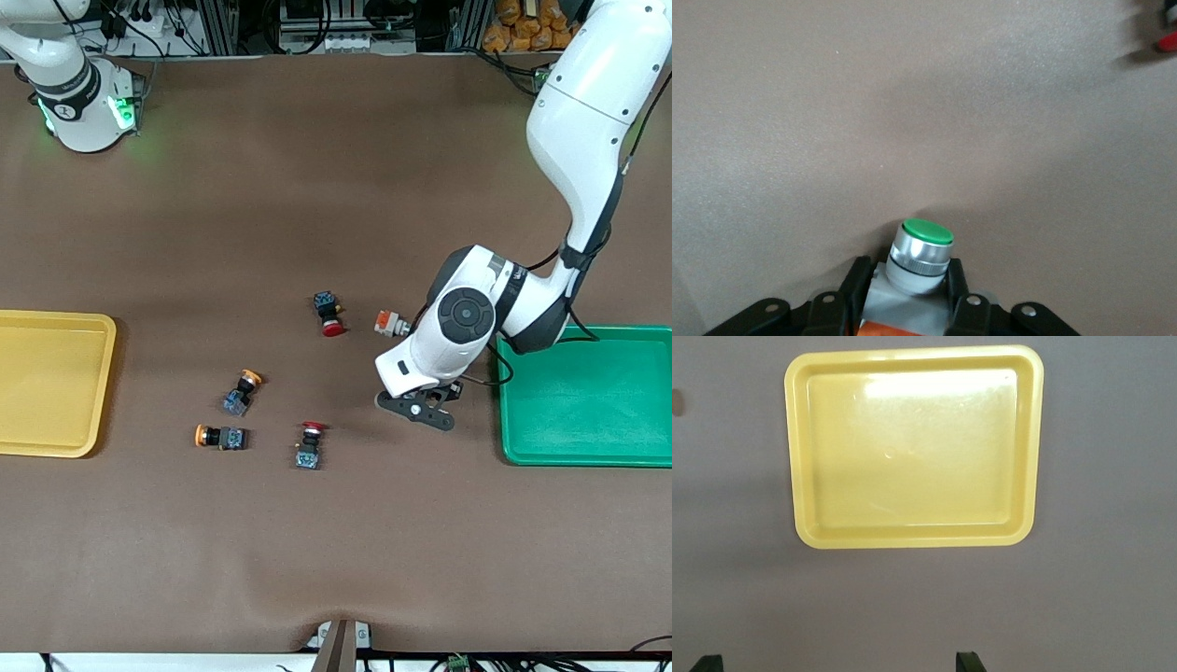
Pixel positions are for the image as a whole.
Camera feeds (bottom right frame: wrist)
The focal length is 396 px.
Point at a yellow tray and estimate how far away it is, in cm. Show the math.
Location: (798, 444)
Endpoints: (789, 449), (1038, 445)
Size in pixels = √((1038 − 789)² + (449 − 445)²) = 249 px
Actual size ≈ 33.3 cm
Depth = focal length × actual size / size in pixels = 396 × 33.3 / 249 = 53.0 cm
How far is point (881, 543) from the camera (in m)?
0.561
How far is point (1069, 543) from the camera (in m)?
0.573
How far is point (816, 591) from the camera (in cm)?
61.0
